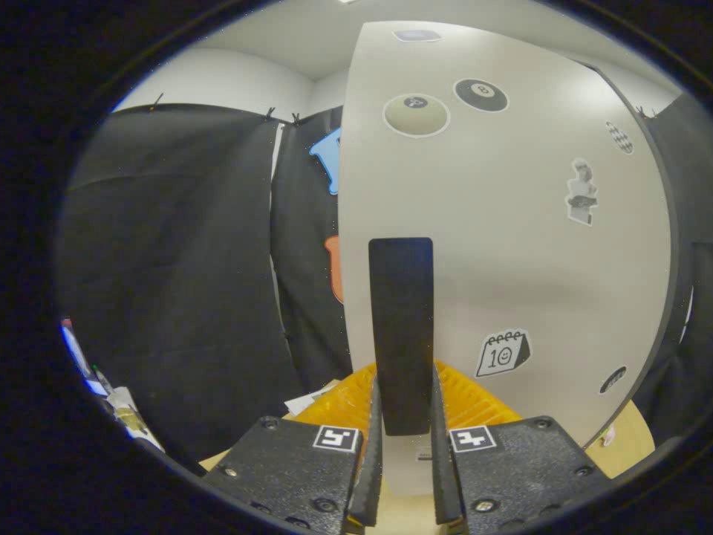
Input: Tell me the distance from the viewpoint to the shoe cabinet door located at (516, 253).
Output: The depth is 4.9 in.
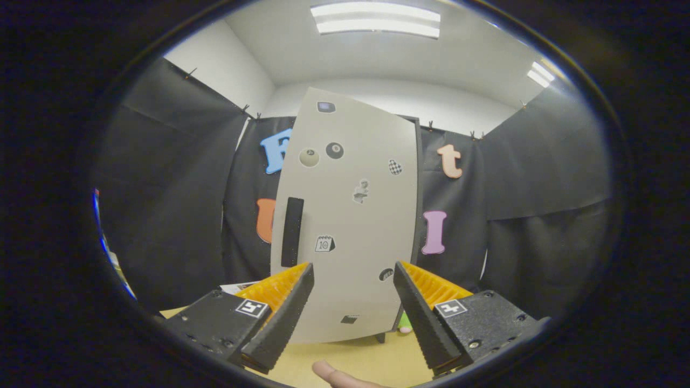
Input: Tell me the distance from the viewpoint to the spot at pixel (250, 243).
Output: The depth is 38.1 in.
